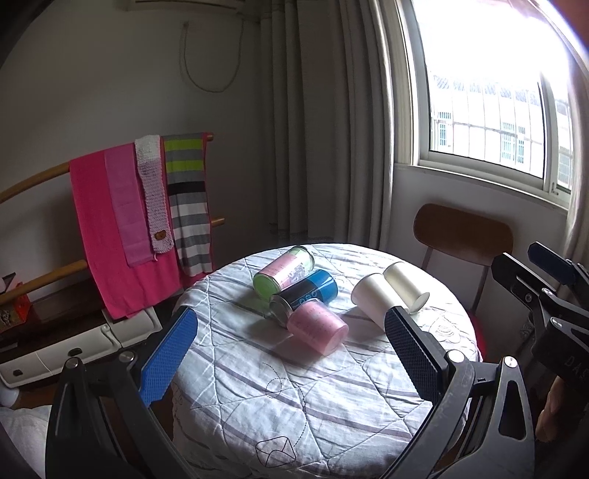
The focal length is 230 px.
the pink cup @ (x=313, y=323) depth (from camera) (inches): 11
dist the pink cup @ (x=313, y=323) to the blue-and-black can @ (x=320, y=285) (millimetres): 87
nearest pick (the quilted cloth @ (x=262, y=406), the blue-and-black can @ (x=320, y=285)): quilted cloth
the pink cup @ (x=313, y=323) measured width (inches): 2
